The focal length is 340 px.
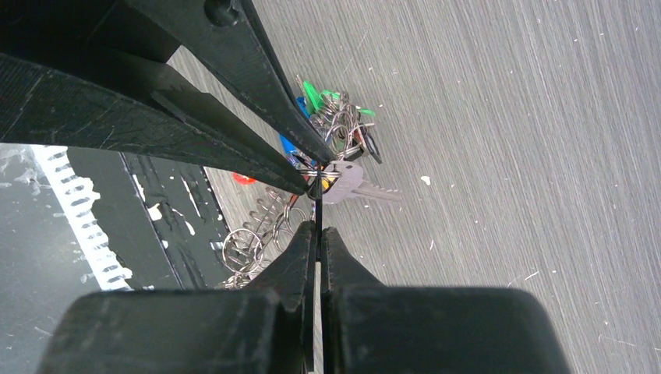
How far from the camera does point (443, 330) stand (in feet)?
0.106

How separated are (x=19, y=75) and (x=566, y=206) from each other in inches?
16.29

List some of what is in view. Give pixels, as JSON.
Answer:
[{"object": "silver key", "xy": [352, 184]}]

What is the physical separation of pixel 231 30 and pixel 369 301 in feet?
0.262

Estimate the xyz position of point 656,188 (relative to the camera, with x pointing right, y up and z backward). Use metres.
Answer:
(0.345, 0.003, -0.348)

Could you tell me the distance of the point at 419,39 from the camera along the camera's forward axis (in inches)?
12.22

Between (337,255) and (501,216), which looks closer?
(337,255)

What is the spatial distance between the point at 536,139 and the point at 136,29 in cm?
35.1

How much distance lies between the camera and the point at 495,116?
1.067 ft

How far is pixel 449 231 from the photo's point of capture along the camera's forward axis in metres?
0.333

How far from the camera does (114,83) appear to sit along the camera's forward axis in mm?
80

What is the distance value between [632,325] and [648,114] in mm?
224

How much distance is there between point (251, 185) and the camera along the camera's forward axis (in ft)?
1.020

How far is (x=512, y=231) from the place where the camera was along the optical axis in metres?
0.339

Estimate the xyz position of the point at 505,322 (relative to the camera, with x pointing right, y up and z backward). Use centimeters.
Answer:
(1.8, -1.3, -3.3)

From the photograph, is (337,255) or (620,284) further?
(620,284)

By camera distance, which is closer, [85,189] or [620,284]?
[85,189]

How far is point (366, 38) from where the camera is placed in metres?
0.306
